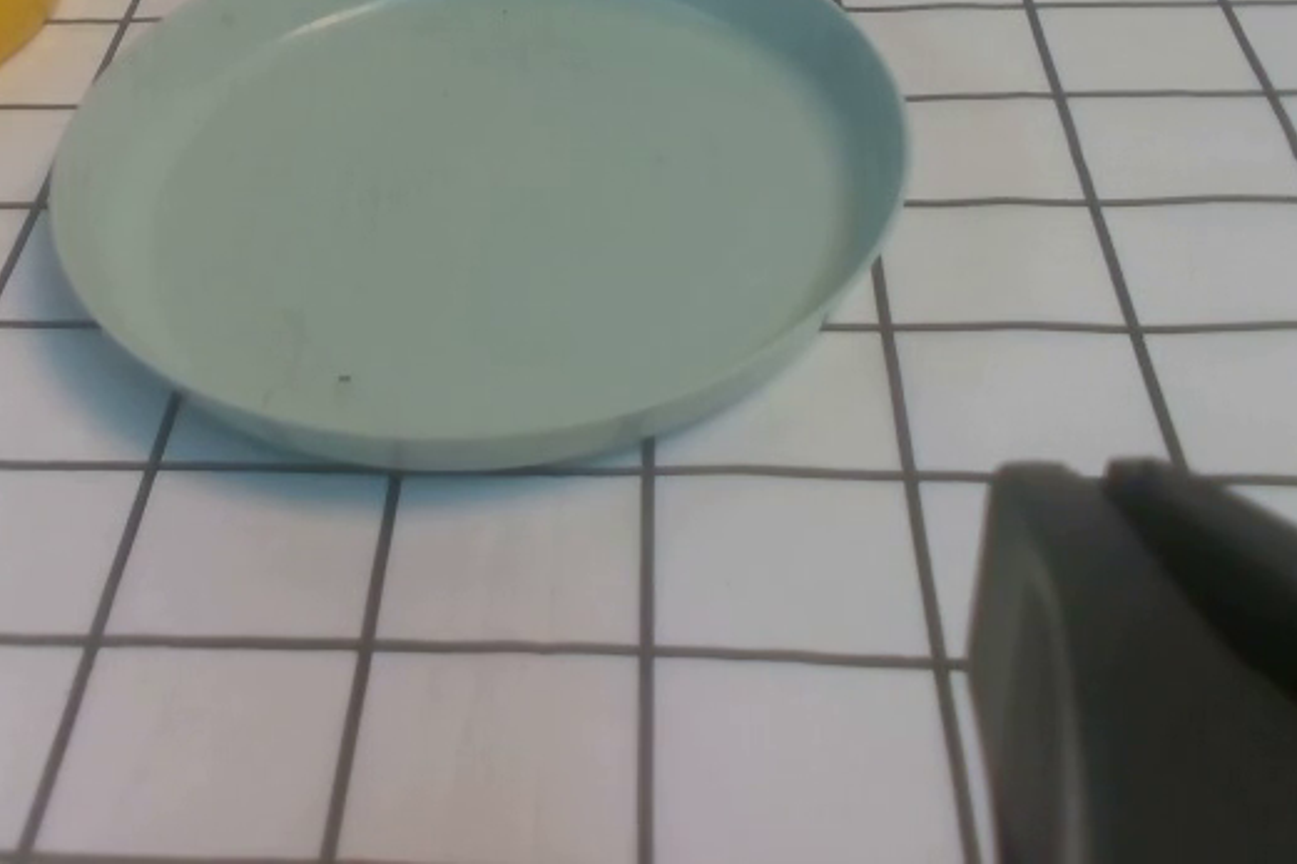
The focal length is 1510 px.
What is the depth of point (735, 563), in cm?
28.6
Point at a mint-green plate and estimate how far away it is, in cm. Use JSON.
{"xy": [456, 192], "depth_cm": 36.8}
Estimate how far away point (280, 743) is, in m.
0.27
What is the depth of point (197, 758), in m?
0.26
